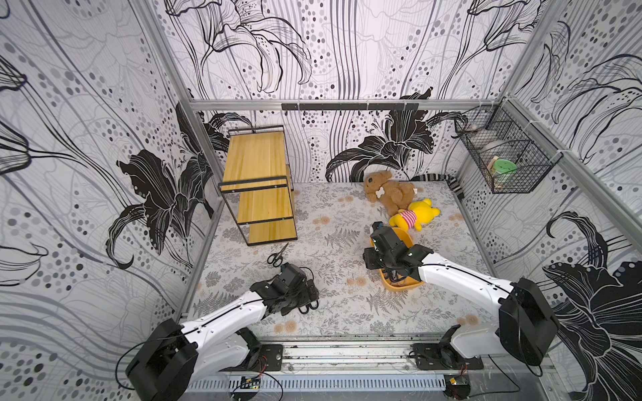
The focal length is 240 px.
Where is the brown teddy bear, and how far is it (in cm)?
(395, 196), 103.4 cm
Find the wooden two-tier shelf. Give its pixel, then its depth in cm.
(259, 197), 94.9 cm
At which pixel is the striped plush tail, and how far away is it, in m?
(454, 185), 1.233 m
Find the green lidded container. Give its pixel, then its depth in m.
(502, 166), 0.809 m
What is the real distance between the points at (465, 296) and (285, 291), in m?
0.429
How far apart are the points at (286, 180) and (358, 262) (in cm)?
44.7
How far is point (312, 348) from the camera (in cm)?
77.9
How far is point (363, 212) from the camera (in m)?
1.121
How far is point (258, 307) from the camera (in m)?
0.567
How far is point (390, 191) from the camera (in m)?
1.064
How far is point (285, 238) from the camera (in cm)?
104.6
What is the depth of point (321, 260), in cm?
97.0
